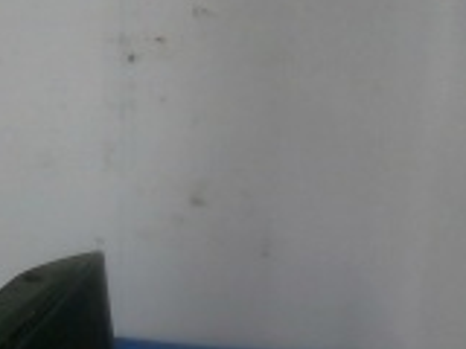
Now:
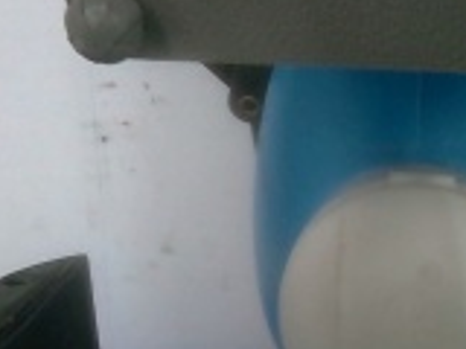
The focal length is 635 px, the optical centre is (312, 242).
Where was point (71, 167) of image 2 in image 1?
[89, 91]
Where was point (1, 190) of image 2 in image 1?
[4, 116]
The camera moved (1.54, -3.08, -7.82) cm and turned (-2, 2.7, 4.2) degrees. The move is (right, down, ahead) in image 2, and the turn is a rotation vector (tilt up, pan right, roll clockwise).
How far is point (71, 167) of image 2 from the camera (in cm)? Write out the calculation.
Same point in image 1: (89, 91)
Lens distortion: small
Without the rotation = (89, 91) rotated by (2, -2.7, -4.2) degrees = (41, 83)
Disparity in y = 83 − 167 = -84 px
Pixels from centre = 83 − 242 = -159 px
Depth = (focal length × move down − pixels from centre × move ahead) ÷ disparity = (635 × (-3.08) − (-159) × (-7.82)) ÷ (-84) = (-1955.8 − 1243.38) ÷ (-84) = -3199.18 ÷ (-84) = 38.1 cm
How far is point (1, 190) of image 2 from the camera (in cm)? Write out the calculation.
Same point in image 1: (4, 116)
Lens distortion: small
Without the rotation = (4, 116) rotated by (2, -2.7, -4.2) degrees = (-46, 114)
Disparity in y = 114 − 190 = -76 px
Pixels from centre = 114 − 242 = -128 px
Depth = (focal length × move down − pixels from centre × move ahead) ÷ disparity = (635 × (-3.08) − (-128) × (-7.82)) ÷ (-76) = (-1955.8 − 1000.96) ÷ (-76) = -2956.76 ÷ (-76) = 38.9 cm
